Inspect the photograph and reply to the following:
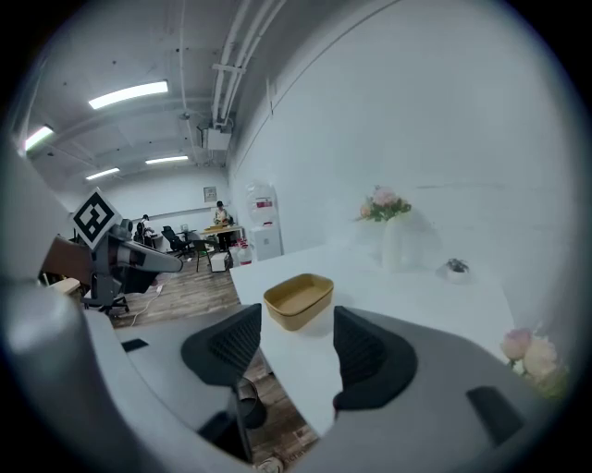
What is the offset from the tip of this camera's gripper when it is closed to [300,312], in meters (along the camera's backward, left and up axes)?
(-0.144, -0.006, -0.090)

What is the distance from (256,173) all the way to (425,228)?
6.578ft

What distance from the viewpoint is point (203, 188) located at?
13.266ft

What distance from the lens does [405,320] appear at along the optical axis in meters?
0.24

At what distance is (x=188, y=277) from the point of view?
2.10 meters

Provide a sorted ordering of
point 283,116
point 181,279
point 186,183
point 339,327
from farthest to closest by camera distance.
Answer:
point 186,183 → point 181,279 → point 283,116 → point 339,327

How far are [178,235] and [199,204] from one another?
1215 mm

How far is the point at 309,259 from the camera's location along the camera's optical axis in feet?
2.21

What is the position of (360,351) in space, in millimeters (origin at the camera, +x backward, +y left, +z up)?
(-62, -33, -63)

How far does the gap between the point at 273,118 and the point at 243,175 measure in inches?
59.17

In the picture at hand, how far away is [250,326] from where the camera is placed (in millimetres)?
81

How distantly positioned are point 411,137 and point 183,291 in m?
2.78

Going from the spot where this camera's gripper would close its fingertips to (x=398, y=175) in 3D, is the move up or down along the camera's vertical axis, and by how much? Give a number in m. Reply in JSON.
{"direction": "up", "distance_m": 0.310}

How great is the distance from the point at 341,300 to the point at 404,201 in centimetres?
36.5

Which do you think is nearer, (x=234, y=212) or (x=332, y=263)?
(x=332, y=263)

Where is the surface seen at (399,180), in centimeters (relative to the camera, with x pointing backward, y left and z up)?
(-46.8, -39.4, 23.4)

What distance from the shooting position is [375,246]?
0.62m

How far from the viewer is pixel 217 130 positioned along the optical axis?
2160 mm

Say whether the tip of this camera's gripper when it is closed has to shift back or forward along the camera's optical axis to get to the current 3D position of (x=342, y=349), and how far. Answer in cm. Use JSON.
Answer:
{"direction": "back", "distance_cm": 3.0}

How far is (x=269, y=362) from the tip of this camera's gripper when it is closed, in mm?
188

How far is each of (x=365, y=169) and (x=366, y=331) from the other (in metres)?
0.69

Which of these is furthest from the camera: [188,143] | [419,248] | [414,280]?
[188,143]

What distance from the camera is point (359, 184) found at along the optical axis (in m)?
0.63

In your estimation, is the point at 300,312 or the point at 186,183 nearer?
the point at 300,312

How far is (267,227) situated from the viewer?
1442 millimetres

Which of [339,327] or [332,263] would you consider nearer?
[339,327]

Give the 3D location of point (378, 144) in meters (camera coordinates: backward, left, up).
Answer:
(-0.495, -0.340, 0.413)
